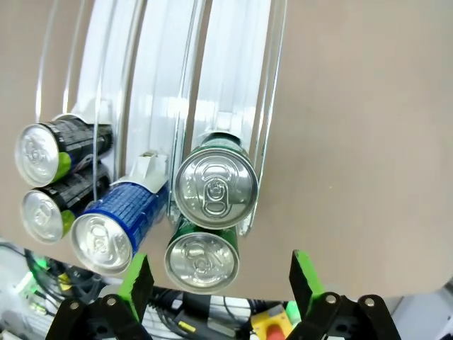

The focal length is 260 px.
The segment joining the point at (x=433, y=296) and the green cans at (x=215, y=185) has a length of 1883 millimetres.
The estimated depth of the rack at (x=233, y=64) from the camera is 260 millimetres.
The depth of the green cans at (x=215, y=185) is 153 millimetres.
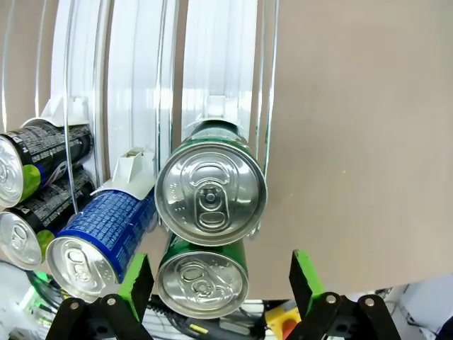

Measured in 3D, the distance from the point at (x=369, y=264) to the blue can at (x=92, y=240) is 336 millimetres.
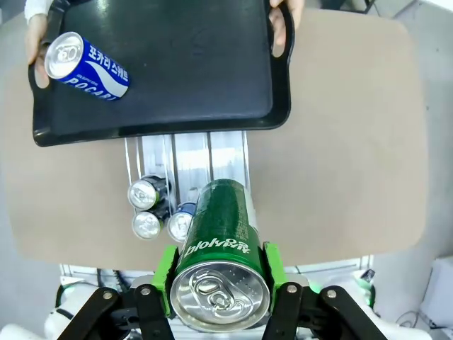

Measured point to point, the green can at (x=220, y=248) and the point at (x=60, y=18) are 483 millimetres apart.
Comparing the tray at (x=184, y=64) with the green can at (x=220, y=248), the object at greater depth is the tray.
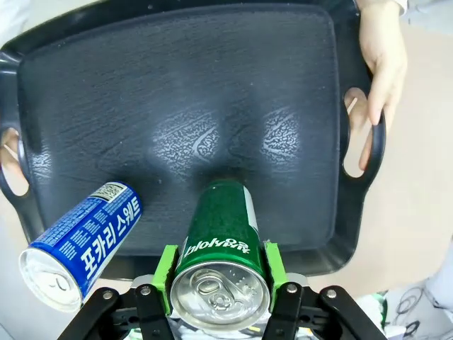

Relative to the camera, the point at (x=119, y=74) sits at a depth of 240 millimetres.
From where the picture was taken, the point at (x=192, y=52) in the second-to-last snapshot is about 343 millimetres away.
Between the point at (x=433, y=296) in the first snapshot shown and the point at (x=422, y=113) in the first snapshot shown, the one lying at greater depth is the point at (x=433, y=296) in the first snapshot shown.
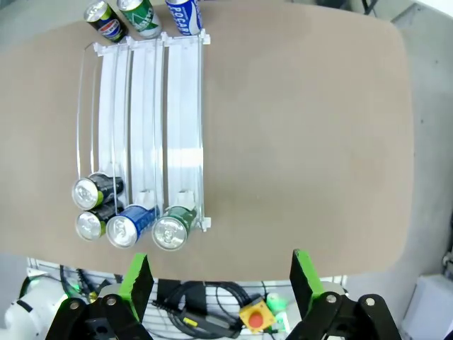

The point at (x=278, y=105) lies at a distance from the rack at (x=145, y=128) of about 261 millimetres.
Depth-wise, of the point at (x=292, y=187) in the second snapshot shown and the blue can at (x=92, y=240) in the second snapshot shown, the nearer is the blue can at (x=92, y=240) in the second snapshot shown.
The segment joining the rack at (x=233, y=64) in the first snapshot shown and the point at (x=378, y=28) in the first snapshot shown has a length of 198 millimetres.
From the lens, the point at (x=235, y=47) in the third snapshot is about 340 millimetres away.
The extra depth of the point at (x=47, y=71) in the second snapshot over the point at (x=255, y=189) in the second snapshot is 103 millimetres.
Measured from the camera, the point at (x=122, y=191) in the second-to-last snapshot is 250 millimetres away.
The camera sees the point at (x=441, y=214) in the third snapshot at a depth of 1399 millimetres.
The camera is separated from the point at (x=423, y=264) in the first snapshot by 341 millimetres.
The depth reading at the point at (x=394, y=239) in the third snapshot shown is 540 millimetres.
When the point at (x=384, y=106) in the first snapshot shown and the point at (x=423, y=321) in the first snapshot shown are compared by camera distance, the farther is the point at (x=423, y=321) in the first snapshot shown.
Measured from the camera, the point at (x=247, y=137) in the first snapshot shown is 282 millimetres away.
